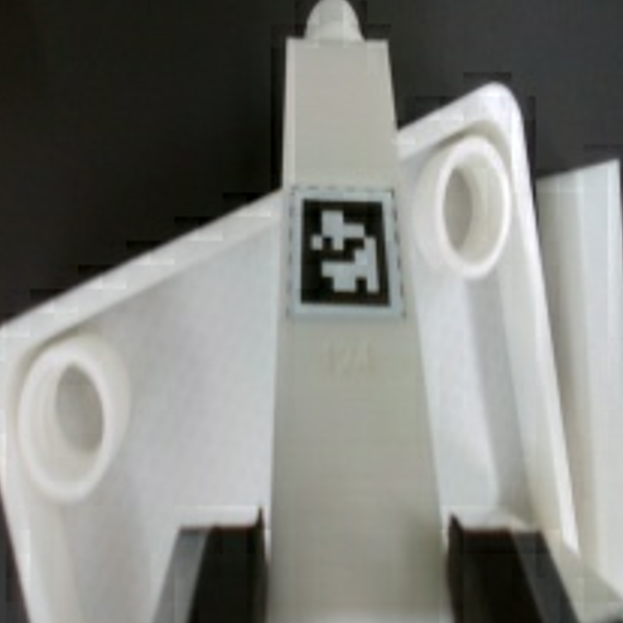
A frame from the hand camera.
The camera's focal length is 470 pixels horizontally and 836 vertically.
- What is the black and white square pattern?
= It is a printed fiducial marker, the kind cameras use for tracking.
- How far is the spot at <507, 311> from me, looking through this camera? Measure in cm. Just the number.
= 21.9
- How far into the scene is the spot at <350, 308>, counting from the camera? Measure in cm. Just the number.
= 9.9
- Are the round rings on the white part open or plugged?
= Open in the middle
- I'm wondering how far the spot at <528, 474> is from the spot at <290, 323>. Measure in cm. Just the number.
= 17.3
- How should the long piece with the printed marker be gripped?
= Grip it by its long straight sides, keeping the fingers off the printed marker.
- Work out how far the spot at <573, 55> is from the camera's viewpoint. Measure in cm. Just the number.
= 22.4
